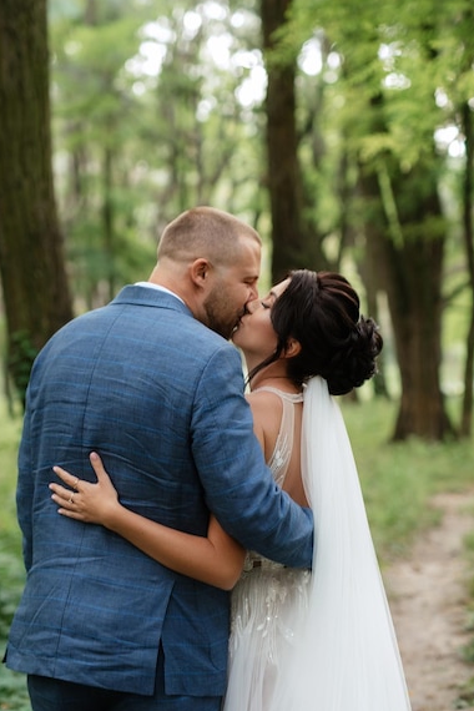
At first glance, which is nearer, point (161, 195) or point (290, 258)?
point (290, 258)

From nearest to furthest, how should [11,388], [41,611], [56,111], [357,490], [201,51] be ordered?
[41,611]
[357,490]
[11,388]
[56,111]
[201,51]

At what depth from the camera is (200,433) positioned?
2368 mm

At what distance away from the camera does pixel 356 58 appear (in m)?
7.75

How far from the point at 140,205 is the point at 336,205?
4.77 metres

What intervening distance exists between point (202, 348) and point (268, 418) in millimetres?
524

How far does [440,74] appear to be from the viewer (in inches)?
292

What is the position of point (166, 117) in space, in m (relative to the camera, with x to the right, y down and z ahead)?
(-1.86, -6.28, 24.78)

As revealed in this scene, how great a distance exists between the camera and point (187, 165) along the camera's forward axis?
24.5 m

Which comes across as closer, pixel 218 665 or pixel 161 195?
pixel 218 665

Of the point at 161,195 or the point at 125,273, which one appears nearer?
the point at 125,273

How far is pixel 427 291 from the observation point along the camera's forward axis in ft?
51.6

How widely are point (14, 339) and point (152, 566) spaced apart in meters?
5.03

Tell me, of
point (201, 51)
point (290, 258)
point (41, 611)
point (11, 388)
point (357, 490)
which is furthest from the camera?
point (201, 51)

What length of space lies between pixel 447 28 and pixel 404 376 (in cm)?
934

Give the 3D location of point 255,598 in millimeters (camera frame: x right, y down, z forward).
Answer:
(56, 745, 2888)

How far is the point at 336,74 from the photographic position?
19.1 m

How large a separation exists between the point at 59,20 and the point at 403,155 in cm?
1102

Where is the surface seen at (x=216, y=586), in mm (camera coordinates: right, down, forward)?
(-56, 630, 2563)

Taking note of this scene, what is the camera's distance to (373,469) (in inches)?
523

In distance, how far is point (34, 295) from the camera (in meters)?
7.20

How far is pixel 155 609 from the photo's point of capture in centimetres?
239

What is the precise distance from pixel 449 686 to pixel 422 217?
10378 mm
